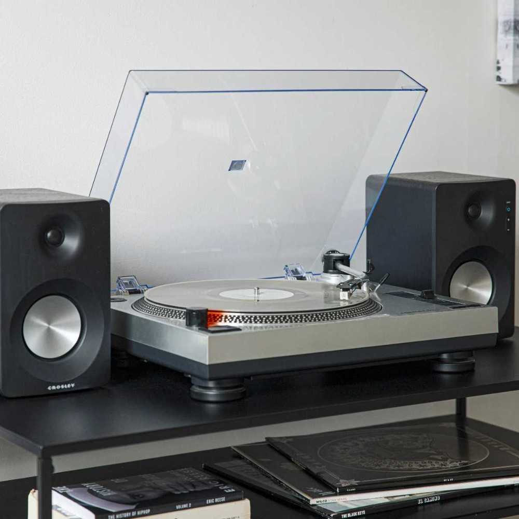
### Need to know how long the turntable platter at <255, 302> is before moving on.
~0.32 m.

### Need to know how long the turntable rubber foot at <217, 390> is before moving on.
~0.07 m.

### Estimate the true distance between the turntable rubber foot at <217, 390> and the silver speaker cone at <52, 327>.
~0.22 m.

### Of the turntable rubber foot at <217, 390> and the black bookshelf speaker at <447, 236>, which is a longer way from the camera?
The black bookshelf speaker.

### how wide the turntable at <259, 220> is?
~0.52 m.

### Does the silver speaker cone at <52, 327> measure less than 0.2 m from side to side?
Yes.

